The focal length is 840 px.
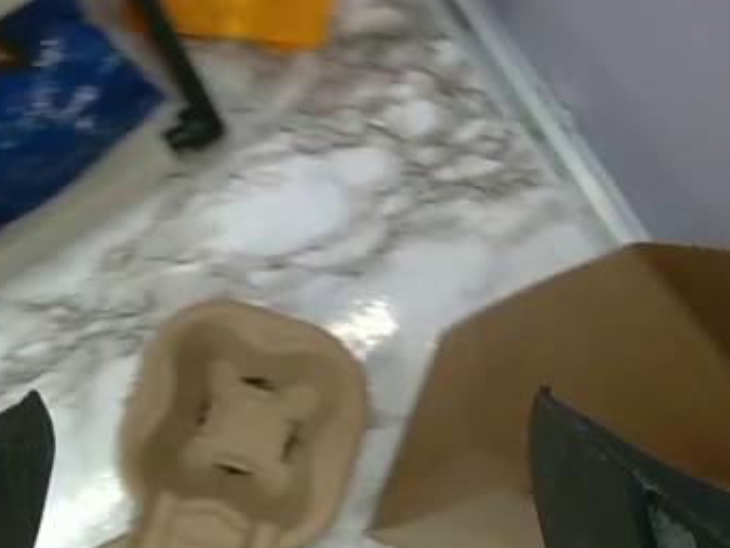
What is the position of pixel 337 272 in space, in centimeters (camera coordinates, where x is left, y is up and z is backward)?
(1.6, 0.0, -47.5)

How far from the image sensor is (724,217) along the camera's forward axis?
45.9cm

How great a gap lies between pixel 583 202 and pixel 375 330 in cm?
14.8

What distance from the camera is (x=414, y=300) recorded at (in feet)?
1.554

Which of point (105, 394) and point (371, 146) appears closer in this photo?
point (105, 394)

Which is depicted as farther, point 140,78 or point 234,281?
point 234,281

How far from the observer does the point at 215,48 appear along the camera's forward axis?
1.638ft

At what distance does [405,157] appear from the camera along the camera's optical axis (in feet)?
1.613

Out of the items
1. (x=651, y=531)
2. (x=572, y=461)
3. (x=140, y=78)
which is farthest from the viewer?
(x=140, y=78)

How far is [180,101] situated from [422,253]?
0.161 metres

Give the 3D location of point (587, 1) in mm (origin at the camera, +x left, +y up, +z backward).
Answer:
(-120, 147, -467)

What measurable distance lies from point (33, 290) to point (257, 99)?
0.169 m

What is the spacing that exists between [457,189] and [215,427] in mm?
194

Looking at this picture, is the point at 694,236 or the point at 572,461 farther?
the point at 694,236

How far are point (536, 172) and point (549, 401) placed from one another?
366mm

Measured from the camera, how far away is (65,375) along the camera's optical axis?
1.491 ft

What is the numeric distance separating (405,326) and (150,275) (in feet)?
0.479

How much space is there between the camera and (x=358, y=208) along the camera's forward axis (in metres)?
0.484

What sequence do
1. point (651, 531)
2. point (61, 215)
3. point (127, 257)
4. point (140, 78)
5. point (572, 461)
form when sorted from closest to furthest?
point (651, 531) → point (572, 461) → point (140, 78) → point (61, 215) → point (127, 257)

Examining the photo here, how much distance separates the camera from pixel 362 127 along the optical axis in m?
0.494

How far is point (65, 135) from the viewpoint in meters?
0.401

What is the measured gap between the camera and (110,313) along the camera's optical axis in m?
0.463

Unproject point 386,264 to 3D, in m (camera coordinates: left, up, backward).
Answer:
(-0.012, 0.005, -0.478)
